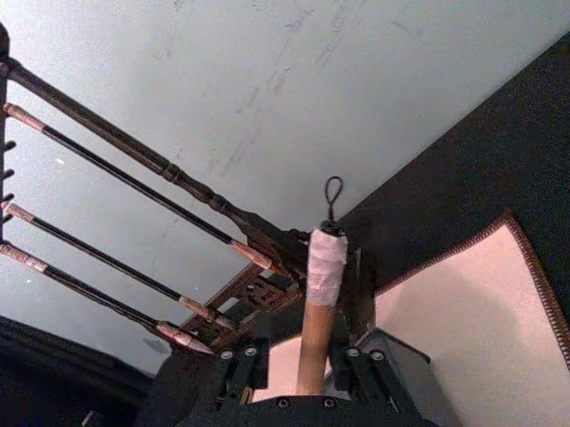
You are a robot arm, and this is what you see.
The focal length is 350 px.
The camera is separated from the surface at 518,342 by 18.6 centimeters.
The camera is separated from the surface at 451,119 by 35.5 centimeters.
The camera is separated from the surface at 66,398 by 94.6 centimeters.
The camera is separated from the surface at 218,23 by 33.6 centimeters.
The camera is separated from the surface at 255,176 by 45.5 centimeters.
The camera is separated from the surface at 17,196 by 57.4 centimeters.
